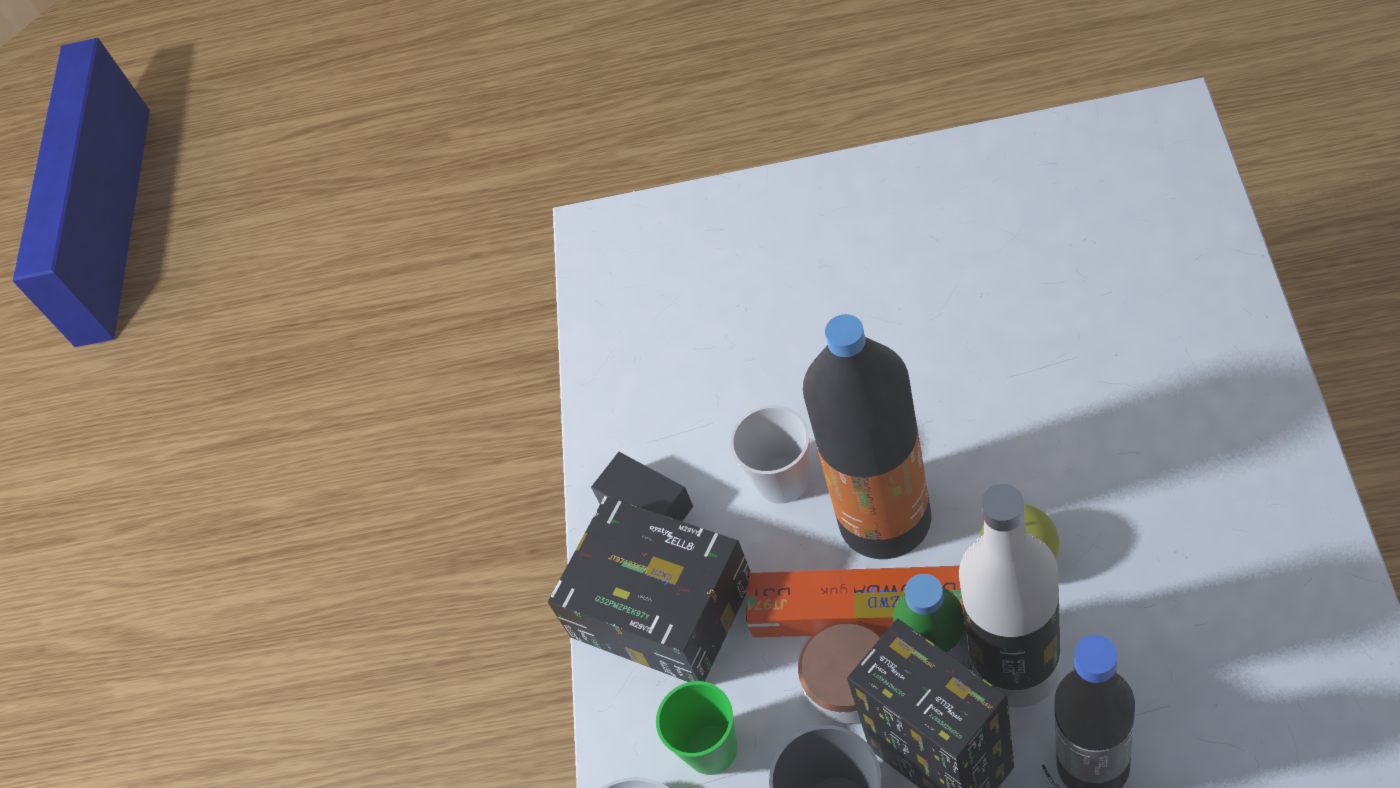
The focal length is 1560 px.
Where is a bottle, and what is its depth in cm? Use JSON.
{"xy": [1094, 719], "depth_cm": 116.6}
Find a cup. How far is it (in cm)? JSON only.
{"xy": [698, 726], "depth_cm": 138.8}
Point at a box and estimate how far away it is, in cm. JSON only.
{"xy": [642, 488], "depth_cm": 149.6}
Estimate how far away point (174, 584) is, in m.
2.412
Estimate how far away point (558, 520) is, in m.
2.336
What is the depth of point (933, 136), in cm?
171.3
